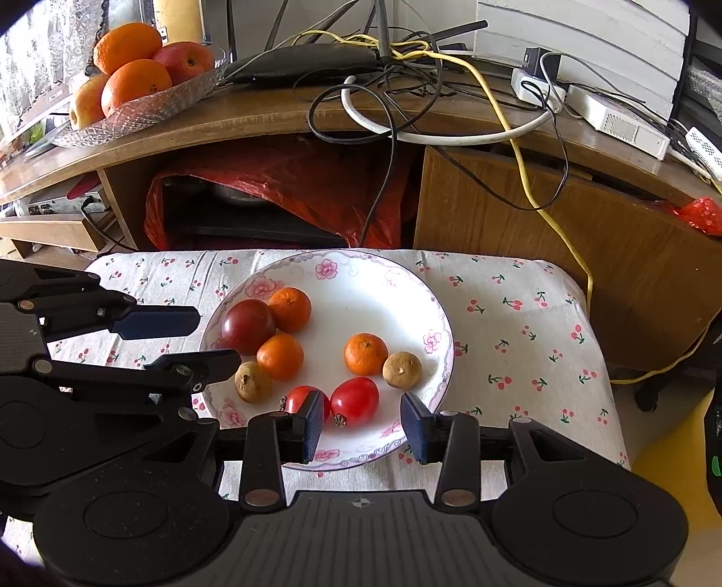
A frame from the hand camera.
1. How far is the spot at pixel (102, 313) from where the picture was taken?
a. 2.4 inches
b. 5.0 inches
c. 10.5 inches
b. 5.0 inches
2. I'm trying to figure out if the spot at pixel (645, 399) or the spot at pixel (208, 445) is closer to the camera. Which?
a. the spot at pixel (645, 399)
b. the spot at pixel (208, 445)
b. the spot at pixel (208, 445)
3. Which is closer: the spot at pixel (190, 113), the spot at pixel (224, 482)?
a. the spot at pixel (190, 113)
b. the spot at pixel (224, 482)
b. the spot at pixel (224, 482)
4. Taking 20 inches as the threshold, is the spot at pixel (622, 182) beyond it from the camera?
a. No
b. Yes
a. No
5. Depth estimate for the spot at pixel (609, 137), please.
a. 3.3 inches
b. 1.9 inches
c. 5.8 inches
d. 10.3 inches
d. 10.3 inches
